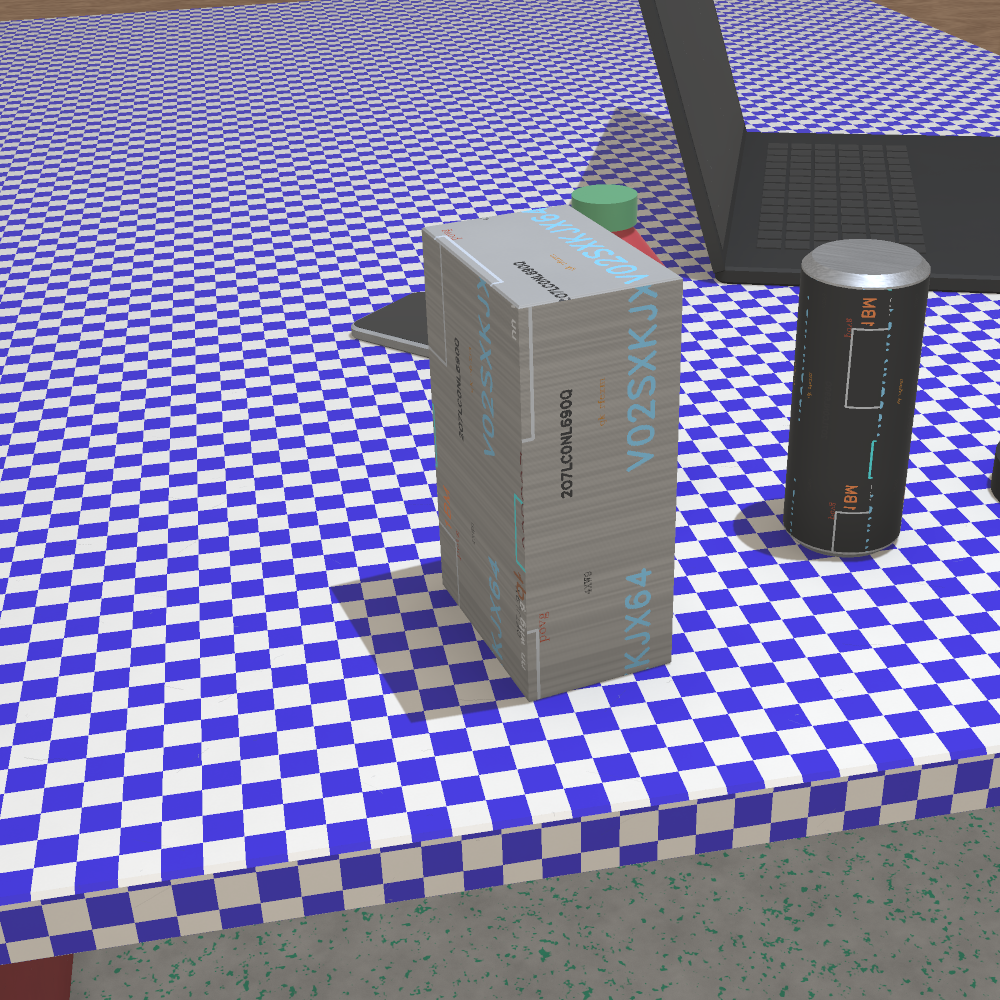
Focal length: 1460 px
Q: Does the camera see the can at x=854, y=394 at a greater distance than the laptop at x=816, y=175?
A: no
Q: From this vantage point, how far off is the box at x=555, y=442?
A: approximately 51.9 cm
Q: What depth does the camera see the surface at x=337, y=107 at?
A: approximately 141.9 cm
